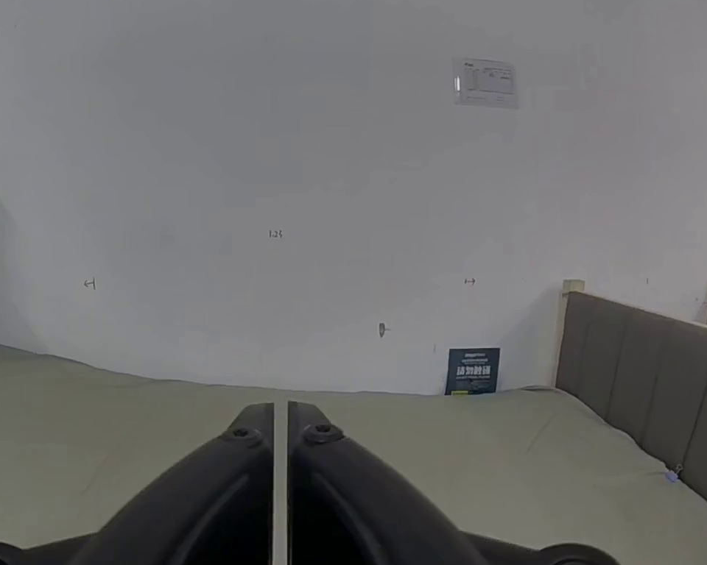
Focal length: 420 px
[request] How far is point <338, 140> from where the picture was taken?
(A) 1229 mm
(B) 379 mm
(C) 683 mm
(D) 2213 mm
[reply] (A)
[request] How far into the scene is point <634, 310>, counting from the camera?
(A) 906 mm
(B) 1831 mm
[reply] (A)
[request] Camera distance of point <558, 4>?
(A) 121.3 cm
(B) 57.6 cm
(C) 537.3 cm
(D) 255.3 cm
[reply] (A)
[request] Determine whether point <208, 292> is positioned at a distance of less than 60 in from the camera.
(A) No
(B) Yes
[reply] (B)
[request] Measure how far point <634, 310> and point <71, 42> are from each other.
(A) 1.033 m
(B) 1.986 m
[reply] (B)
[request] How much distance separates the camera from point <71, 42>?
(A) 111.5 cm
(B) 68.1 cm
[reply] (A)
